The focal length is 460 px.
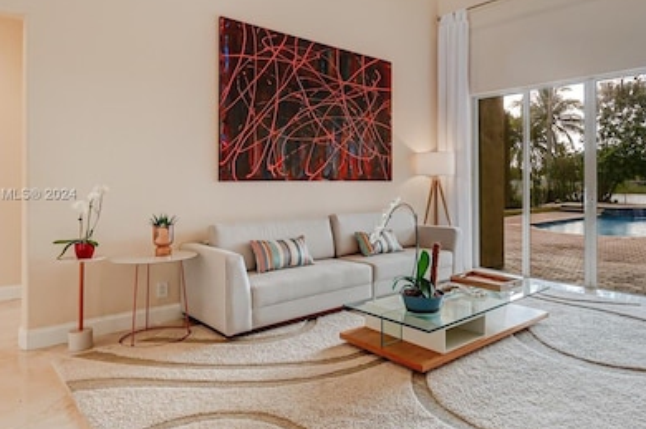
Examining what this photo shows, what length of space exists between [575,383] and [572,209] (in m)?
2.99

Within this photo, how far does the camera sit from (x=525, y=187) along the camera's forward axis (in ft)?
17.8

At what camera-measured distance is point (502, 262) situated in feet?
19.2

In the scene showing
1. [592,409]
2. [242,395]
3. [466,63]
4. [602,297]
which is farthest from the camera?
[466,63]

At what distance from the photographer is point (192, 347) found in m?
3.60

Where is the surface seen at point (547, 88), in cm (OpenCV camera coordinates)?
(271, -151, 517)

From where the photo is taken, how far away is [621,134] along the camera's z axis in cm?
450

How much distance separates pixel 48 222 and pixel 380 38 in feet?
13.0

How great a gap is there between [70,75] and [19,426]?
247 cm

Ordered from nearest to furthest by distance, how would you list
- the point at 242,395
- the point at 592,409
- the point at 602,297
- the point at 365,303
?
the point at 592,409, the point at 242,395, the point at 365,303, the point at 602,297

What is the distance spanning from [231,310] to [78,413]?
1.14 meters

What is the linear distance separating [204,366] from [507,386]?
1914 mm

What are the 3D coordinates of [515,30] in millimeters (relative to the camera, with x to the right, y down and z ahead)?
(2393, -2275, 5344)

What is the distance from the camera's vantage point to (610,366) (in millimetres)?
2755

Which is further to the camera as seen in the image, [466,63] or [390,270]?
[466,63]

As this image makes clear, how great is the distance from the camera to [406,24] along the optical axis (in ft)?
19.4

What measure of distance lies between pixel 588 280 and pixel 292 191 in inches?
135

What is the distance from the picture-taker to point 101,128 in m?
3.97

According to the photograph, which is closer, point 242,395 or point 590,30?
point 242,395

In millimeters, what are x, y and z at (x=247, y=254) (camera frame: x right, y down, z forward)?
(-626, 343, 4265)

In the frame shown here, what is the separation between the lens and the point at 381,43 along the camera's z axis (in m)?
5.66

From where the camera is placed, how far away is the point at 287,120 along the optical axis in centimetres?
488

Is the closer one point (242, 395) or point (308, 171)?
point (242, 395)
